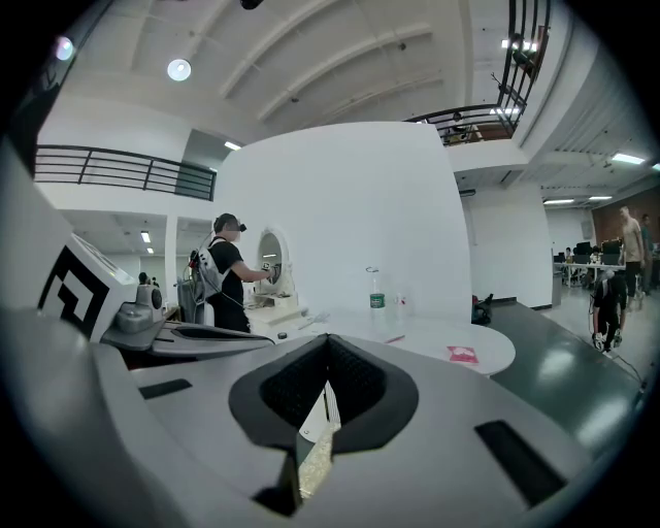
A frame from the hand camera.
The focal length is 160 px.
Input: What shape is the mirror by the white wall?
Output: The mirror is oval.
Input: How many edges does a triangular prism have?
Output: A triangular prism has nine edges.
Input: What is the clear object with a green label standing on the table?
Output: A plastic bottle
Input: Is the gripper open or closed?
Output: The gripper looks closed or nearly closed, with its jaw tips together.
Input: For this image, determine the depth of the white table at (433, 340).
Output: around 476 millimetres
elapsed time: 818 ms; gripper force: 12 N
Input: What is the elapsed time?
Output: 818 ms
